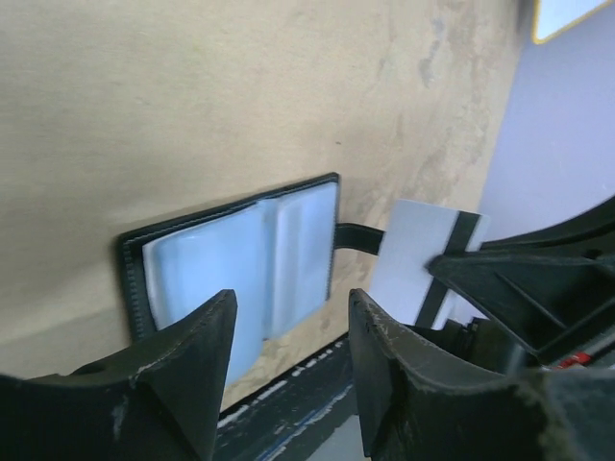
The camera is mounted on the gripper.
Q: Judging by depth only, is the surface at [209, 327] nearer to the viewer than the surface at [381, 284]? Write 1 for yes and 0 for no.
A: 1
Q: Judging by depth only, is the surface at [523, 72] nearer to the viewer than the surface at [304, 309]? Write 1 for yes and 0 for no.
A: 0
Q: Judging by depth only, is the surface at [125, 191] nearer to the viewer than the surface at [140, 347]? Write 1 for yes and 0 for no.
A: 0
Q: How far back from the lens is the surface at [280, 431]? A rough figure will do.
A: 301 mm
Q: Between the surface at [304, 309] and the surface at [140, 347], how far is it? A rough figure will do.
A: 184 mm
